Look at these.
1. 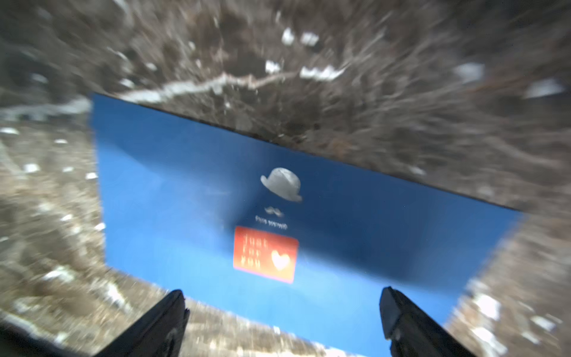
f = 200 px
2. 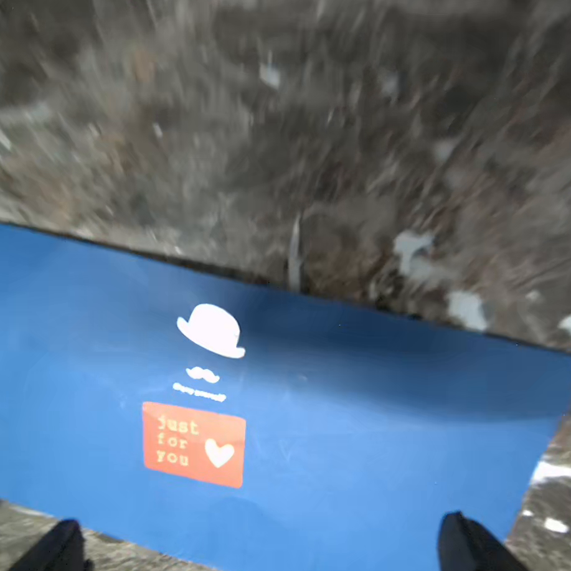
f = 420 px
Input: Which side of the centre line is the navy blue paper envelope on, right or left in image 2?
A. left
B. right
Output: B. right
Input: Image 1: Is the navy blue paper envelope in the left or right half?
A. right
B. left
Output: B. left
